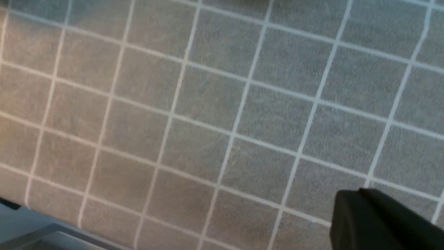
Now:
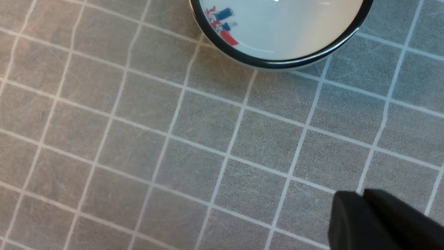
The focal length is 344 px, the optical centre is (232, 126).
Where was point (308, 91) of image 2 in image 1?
[339, 0]
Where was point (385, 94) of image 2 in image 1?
out of view
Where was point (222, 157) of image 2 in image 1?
[243, 83]
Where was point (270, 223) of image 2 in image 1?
[295, 150]
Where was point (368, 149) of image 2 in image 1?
[405, 64]
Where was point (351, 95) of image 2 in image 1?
[388, 4]
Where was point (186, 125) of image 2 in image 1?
[203, 49]
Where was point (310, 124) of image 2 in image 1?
[341, 39]
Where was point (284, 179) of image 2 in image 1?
[311, 103]
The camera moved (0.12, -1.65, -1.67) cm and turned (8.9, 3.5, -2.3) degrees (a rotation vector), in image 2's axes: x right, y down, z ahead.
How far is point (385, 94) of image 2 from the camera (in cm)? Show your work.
Match in image 1: out of view, so can't triangulate
Depth ~ 25.0 cm
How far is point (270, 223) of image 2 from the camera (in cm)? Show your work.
Match in image 1: (295, 150)
Lens distortion: small
Corrected for the turn = (295, 150) rotated by (-8.9, -3.5, 2.3) degrees = (273, 206)
Disparity in y = 206 - 223 = -17 px
Pixels from centre = 206 - 126 = 80 px
Depth = (focal length * move down - pixels from centre * move ahead) / disparity = (344 * (-1.65) - 80 * (-1.67)) / (-17) = (-567.6 - (-133.6)) / (-17) = -434 / (-17) = 25.5 cm
